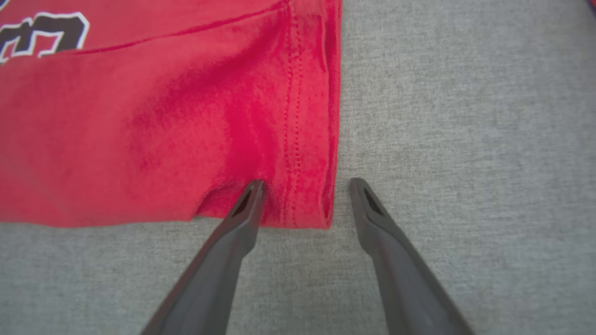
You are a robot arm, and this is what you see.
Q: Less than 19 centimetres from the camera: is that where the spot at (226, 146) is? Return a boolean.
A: true
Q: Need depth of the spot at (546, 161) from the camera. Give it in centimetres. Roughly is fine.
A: 9 centimetres
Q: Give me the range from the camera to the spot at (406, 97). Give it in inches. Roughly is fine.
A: 4 inches
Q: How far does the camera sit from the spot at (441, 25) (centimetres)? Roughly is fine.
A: 11 centimetres
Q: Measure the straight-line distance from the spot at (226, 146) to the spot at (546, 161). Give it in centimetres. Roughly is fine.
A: 14 centimetres
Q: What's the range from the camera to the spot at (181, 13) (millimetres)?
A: 115 millimetres
